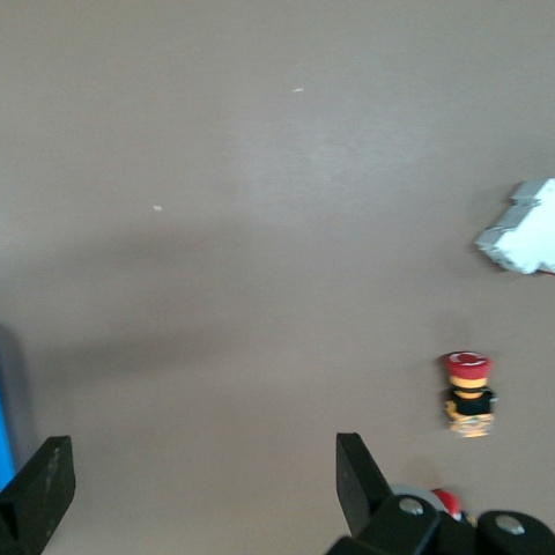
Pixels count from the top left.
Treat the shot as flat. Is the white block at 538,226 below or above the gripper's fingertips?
above
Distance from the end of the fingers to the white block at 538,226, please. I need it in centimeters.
approximately 37.3 centimeters
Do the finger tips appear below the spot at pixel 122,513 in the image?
nope
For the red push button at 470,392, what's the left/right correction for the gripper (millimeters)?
right: 238 millimeters
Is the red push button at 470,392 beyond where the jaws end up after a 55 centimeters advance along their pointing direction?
nope
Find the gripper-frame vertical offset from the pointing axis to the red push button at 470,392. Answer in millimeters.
down: 77 millimeters
